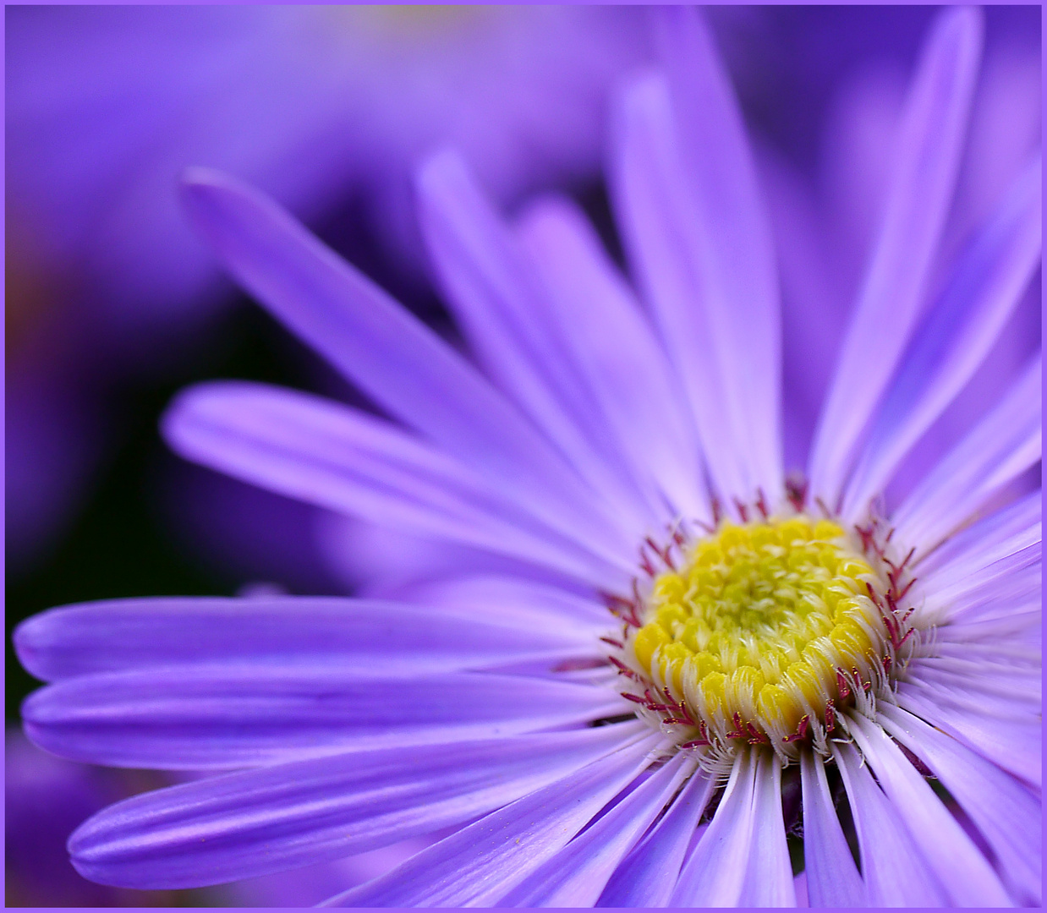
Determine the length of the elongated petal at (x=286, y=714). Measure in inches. Approximately 0.6 inches
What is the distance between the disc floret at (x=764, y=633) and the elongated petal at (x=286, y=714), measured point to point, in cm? Approximately 1.4 centimeters
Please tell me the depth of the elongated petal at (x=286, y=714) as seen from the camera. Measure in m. Approximately 0.045 meters
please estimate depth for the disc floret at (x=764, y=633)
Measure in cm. Approximately 4.9 centimeters
